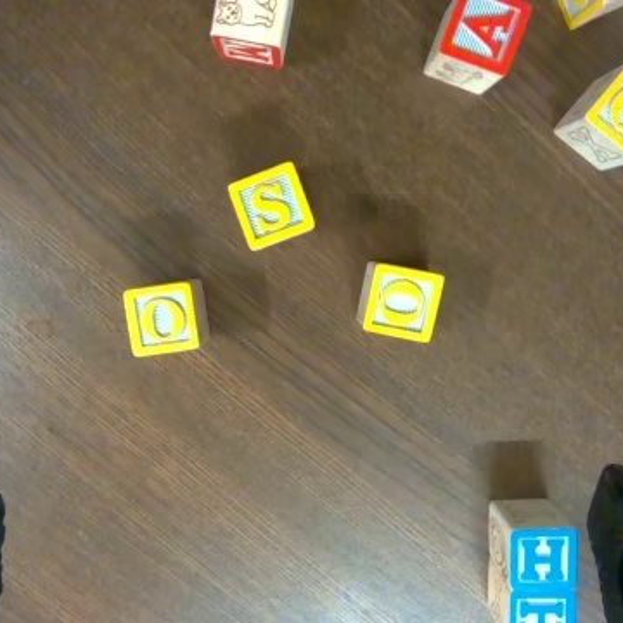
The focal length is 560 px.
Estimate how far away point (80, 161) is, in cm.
27.4
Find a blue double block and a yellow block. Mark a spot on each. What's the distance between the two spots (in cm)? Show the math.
Blue double block: pixel (542, 545), depth ≈ 25.5 cm
Yellow block: pixel (269, 196), depth ≈ 24.2 cm
Difference across the image ≈ 20.0 cm
Depth difference = 25.5 − 24.2 = 1.3 cm
Total distance = √(difference across the image² + depth difference²) = √(20.0² + 1.3²) = 20.0 cm
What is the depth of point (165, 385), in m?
0.285
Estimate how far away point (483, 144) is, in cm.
26.6
